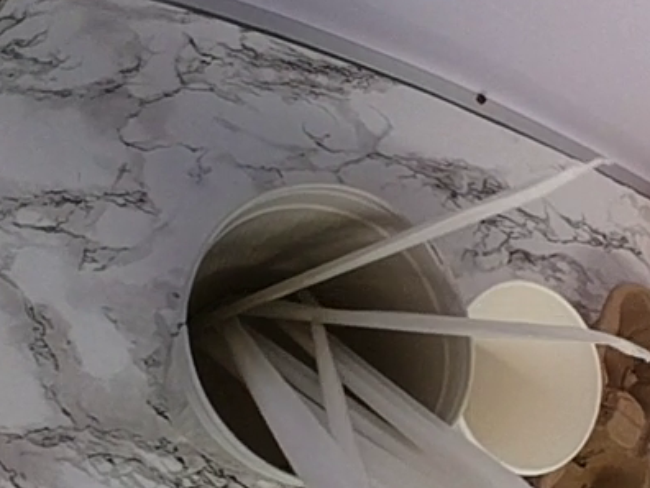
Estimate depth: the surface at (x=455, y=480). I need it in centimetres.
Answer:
About 14.1 cm.
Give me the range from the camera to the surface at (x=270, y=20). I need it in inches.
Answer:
About 16.3 in.
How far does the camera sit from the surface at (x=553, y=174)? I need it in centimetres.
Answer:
About 45.0 cm.
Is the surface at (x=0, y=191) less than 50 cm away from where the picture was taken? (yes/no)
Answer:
Yes.
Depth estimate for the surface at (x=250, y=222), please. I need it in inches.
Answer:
About 7.8 in.
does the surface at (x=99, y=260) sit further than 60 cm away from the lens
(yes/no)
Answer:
No.
